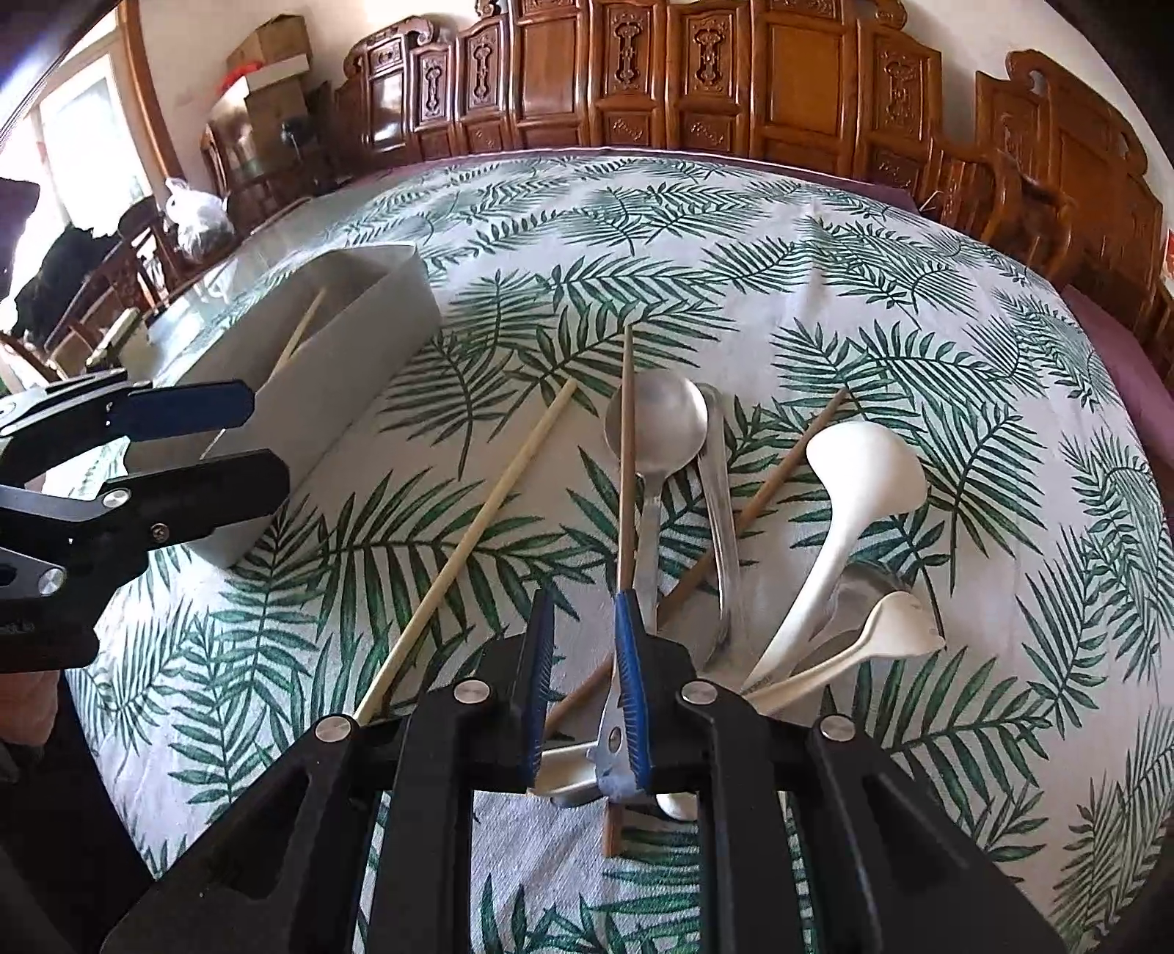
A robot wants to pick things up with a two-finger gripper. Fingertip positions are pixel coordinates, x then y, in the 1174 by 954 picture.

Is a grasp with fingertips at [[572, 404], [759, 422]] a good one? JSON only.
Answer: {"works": true}

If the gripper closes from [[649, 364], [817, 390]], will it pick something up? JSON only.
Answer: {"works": false, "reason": "misses"}

